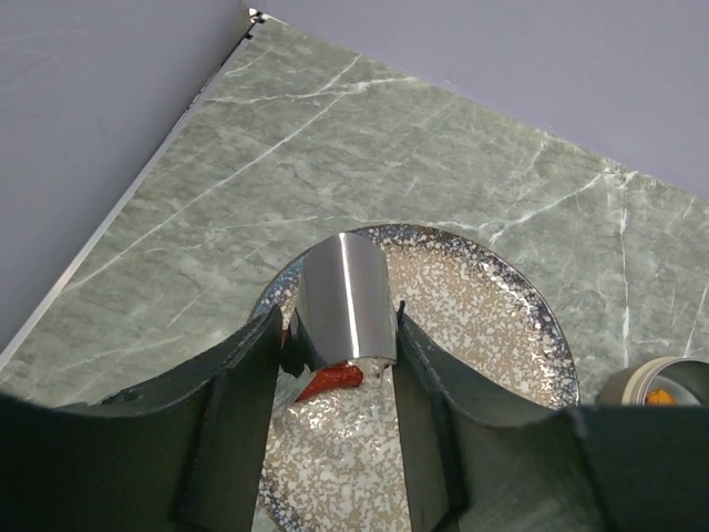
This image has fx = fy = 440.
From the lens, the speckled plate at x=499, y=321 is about 0.37 metres away.
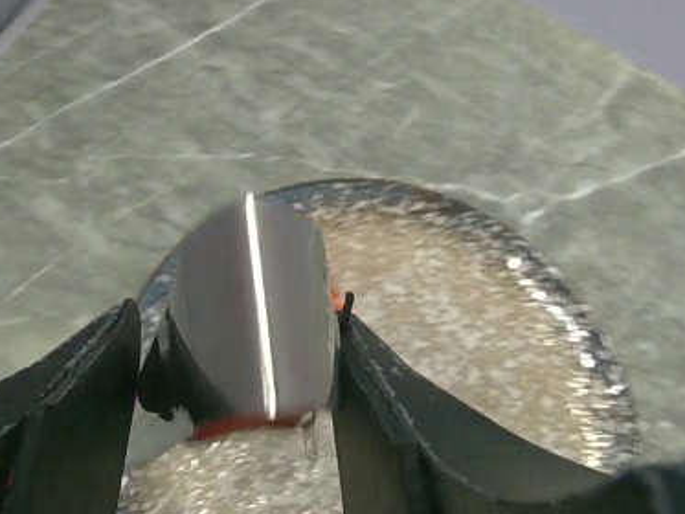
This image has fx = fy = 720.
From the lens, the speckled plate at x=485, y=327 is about 0.40 metres away.
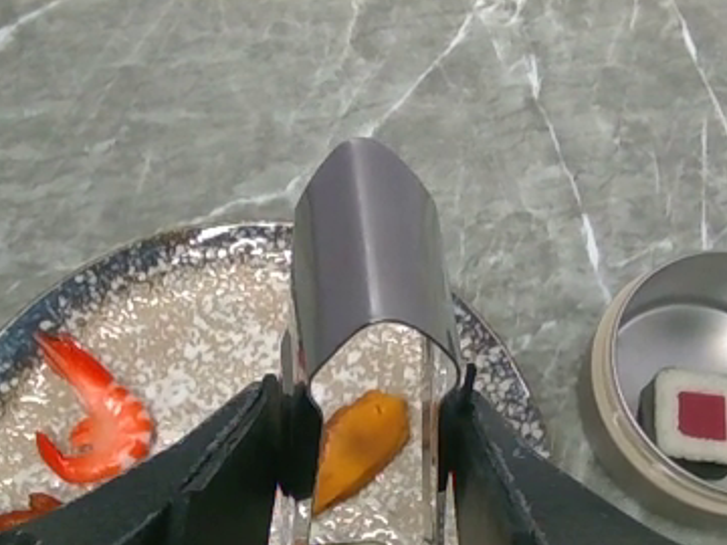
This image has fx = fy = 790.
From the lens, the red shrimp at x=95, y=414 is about 0.35 metres away.
